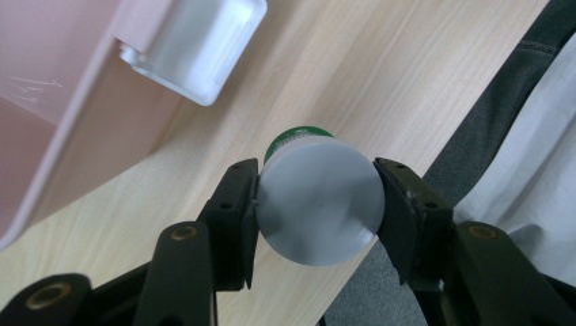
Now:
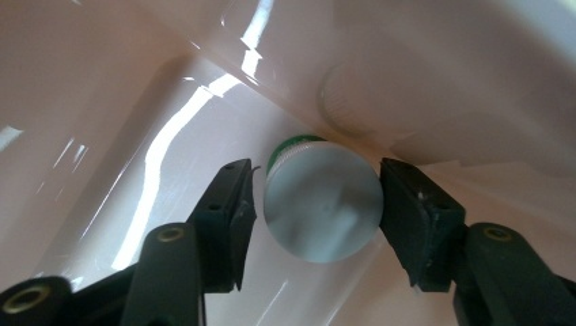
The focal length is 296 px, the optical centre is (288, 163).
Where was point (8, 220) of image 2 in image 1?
out of view
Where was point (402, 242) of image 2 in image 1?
on the gripper
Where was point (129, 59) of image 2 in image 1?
out of view
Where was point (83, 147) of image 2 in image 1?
out of view
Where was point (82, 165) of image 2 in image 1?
out of view
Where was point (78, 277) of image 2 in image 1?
out of view
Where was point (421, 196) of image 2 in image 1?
on the gripper
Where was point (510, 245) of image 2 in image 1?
on the gripper
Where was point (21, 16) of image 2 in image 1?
out of view
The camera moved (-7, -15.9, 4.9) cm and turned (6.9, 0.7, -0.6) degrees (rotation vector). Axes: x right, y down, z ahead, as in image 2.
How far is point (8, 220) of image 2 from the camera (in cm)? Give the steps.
In image 1: out of view, so can't triangulate
Depth by eye ~ 13.5 cm
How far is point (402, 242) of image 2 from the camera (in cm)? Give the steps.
In image 1: it moves with the camera, so can't triangulate
Depth by eye ~ 8.3 cm
